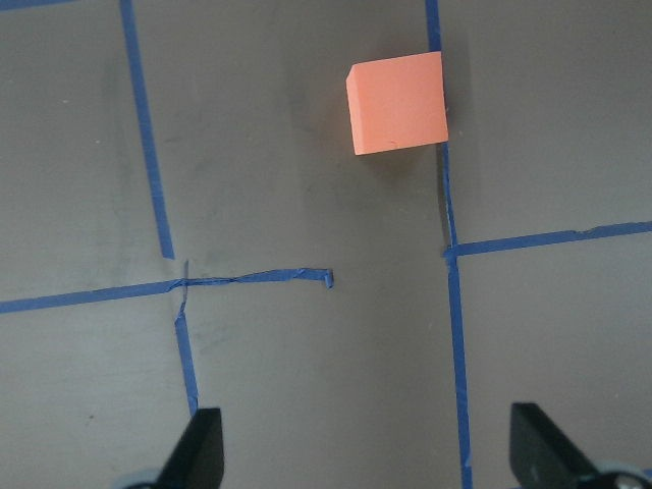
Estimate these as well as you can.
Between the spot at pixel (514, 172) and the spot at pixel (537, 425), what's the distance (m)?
0.306 m
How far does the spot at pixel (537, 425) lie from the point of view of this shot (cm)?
12.9 cm
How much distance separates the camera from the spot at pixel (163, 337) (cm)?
41.1 cm
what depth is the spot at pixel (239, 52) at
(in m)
0.374 m
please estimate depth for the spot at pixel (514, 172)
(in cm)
39.6 cm
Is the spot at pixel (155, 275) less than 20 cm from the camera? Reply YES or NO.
NO
